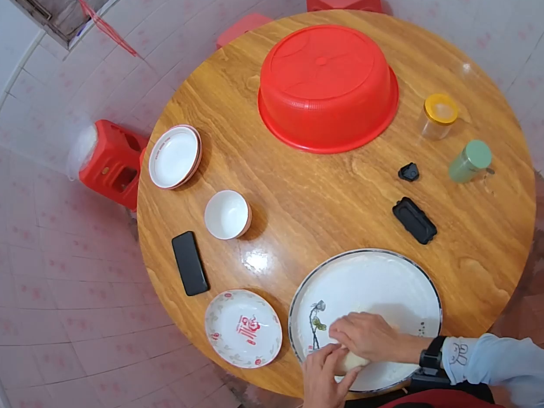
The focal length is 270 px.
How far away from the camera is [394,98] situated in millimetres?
611

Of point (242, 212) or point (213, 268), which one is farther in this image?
point (213, 268)

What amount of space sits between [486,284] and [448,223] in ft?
0.631

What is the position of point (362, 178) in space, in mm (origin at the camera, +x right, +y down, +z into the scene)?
(214, -60, 607)

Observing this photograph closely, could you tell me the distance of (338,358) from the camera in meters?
0.399

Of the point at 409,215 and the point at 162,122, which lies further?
the point at 162,122

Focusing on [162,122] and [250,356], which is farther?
[162,122]

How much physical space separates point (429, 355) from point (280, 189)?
0.493 metres

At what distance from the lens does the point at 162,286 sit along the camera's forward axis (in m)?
0.728

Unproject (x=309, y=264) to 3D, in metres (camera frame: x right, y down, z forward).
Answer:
(0.085, 0.139, 0.604)

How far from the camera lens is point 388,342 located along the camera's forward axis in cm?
37.0

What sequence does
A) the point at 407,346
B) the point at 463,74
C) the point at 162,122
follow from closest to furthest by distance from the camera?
1. the point at 407,346
2. the point at 463,74
3. the point at 162,122

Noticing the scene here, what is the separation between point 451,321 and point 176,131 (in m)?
0.914

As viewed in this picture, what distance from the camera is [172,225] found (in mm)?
743

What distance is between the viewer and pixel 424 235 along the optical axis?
51.8cm

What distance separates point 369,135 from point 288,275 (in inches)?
15.49

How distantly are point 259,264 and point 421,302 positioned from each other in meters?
0.391

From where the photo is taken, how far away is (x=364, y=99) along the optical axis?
0.542 m

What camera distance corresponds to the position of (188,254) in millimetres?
703

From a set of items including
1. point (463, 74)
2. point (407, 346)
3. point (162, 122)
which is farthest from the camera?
point (162, 122)

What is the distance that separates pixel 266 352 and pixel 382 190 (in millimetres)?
480

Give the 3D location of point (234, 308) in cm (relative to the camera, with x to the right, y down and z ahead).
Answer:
(-10.0, 25.9, 63.3)

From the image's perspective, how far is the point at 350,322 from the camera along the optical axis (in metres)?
0.417
